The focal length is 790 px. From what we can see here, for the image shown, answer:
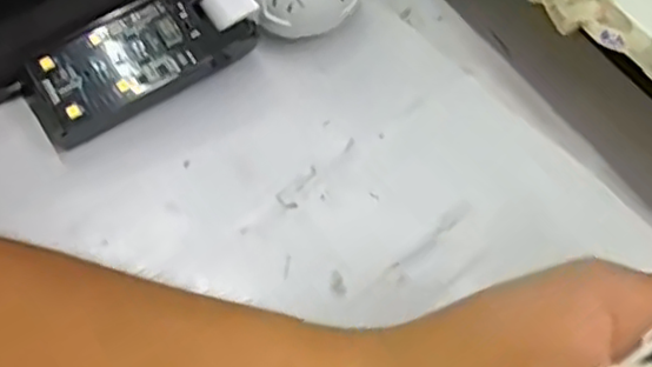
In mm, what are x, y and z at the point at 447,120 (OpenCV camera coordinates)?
(60, -32, 399)

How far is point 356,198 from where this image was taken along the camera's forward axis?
0.370 meters

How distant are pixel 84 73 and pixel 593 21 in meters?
0.225

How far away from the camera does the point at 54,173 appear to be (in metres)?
0.364

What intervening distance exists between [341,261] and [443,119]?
3.70 inches

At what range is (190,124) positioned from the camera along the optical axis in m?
0.379

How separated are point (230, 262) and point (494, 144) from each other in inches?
5.59

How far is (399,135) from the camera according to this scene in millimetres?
391

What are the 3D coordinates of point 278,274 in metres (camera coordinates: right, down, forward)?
(-0.022, 0.040, 0.353)

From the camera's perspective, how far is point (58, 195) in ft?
1.190

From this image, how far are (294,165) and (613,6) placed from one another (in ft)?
0.503

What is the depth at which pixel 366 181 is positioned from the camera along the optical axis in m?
0.375

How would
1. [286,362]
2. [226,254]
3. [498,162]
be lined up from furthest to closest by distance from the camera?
[498,162] > [226,254] > [286,362]

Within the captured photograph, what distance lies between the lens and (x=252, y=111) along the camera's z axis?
384mm

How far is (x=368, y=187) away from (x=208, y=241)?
0.258 ft

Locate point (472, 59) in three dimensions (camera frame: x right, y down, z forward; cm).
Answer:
(7.6, -6.6, 42.1)

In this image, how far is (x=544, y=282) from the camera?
237 millimetres

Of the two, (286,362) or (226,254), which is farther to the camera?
(226,254)

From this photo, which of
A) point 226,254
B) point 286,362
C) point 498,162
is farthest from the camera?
point 498,162

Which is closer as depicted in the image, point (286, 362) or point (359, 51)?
point (286, 362)

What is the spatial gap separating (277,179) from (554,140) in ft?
0.467

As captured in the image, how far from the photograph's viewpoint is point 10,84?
37.3cm

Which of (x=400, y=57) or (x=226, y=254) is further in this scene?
(x=400, y=57)
